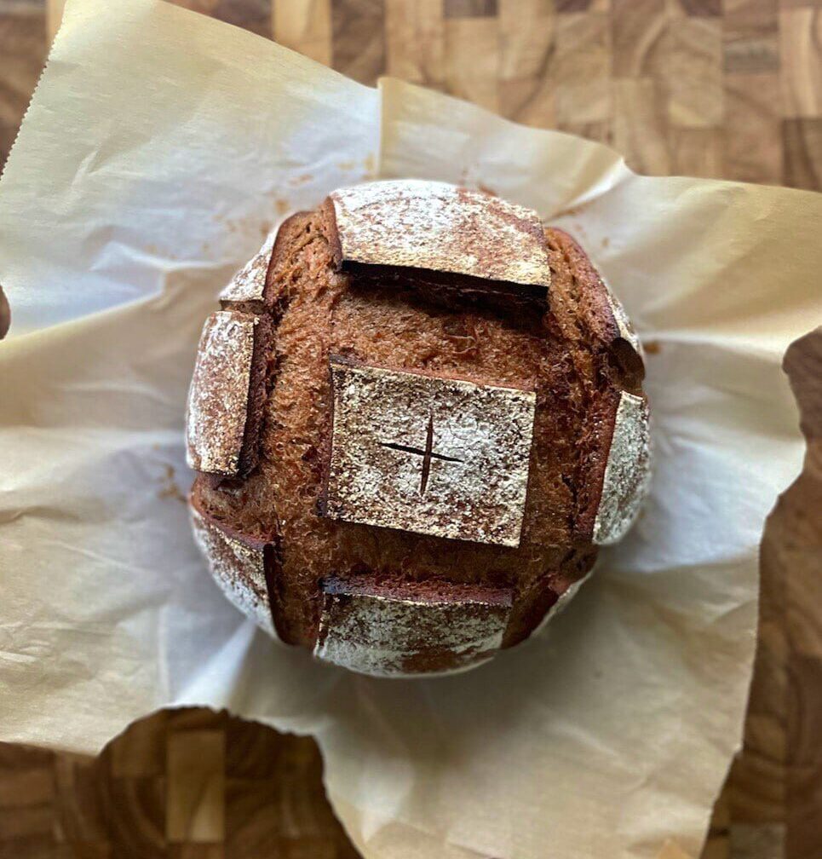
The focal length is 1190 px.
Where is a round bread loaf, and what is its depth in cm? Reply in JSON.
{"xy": [414, 428], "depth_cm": 47.5}
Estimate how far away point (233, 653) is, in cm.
59.1
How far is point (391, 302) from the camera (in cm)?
49.5
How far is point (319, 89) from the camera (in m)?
0.56
